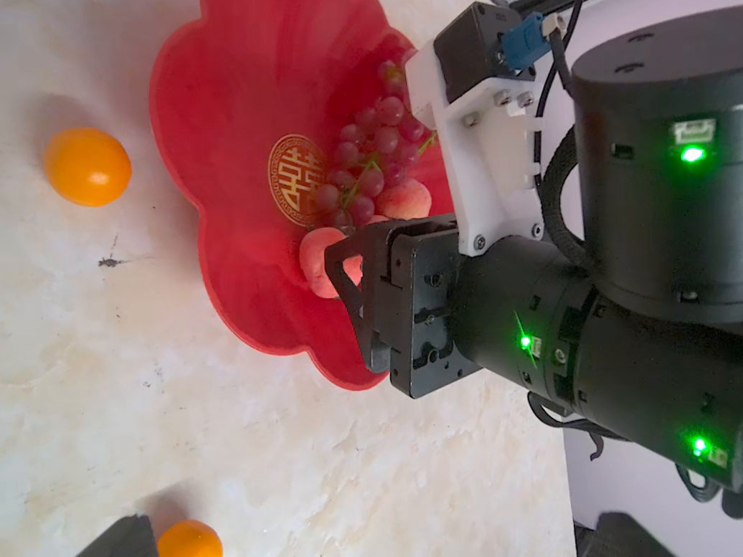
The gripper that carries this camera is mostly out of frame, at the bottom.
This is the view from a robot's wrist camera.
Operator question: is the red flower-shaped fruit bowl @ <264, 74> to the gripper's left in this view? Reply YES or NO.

YES

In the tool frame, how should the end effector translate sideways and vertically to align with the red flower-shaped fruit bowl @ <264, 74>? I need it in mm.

It's 63 mm to the left and 55 mm up.

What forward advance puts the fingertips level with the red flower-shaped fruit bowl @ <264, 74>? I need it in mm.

Roughly 270 mm ahead of the tips.

